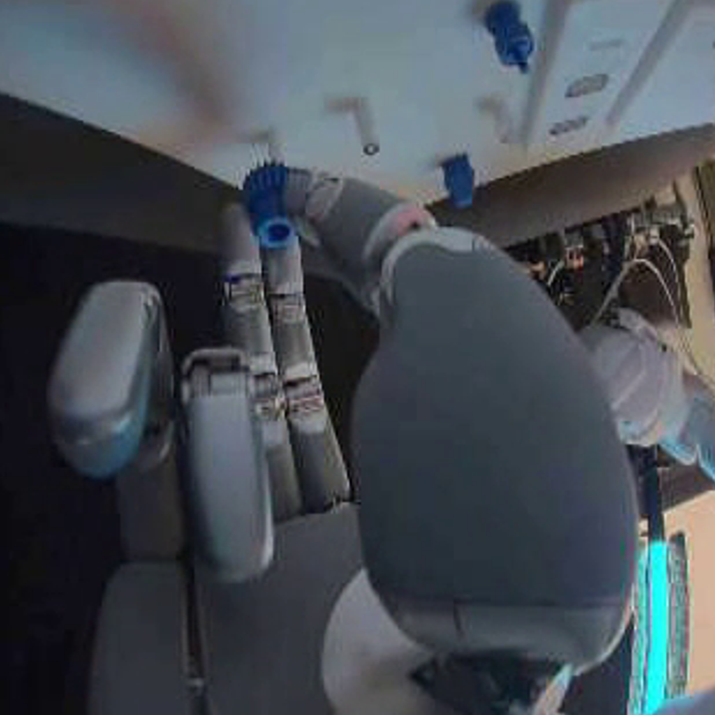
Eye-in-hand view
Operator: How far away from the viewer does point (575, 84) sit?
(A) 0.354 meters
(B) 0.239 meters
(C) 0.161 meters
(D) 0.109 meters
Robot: (D)
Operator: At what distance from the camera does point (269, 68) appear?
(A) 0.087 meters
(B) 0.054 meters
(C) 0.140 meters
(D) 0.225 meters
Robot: (A)
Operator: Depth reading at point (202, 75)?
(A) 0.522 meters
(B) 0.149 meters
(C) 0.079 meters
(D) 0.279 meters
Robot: (C)
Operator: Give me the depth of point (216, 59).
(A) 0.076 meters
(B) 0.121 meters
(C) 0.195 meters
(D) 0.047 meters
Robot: (A)
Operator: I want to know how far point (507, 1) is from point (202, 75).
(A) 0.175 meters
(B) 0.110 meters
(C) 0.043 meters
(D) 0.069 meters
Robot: (B)
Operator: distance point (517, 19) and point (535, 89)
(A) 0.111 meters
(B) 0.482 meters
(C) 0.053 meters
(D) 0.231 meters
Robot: (C)
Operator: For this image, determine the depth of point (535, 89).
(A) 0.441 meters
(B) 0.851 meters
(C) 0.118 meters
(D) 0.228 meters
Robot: (C)
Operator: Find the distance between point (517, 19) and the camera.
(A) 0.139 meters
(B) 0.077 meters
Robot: (B)
